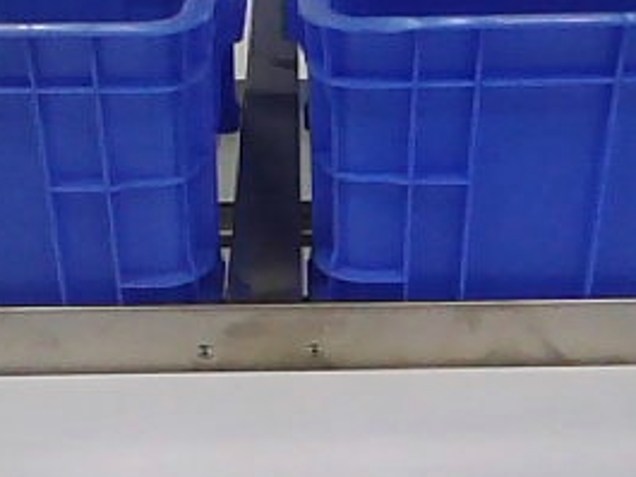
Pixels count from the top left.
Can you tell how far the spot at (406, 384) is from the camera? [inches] 22.6
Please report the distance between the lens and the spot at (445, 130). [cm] 54.2
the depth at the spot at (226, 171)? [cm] 70.5
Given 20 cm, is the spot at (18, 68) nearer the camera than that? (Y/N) N
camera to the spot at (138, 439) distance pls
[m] 0.525
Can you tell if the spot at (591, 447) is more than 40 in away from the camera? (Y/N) N
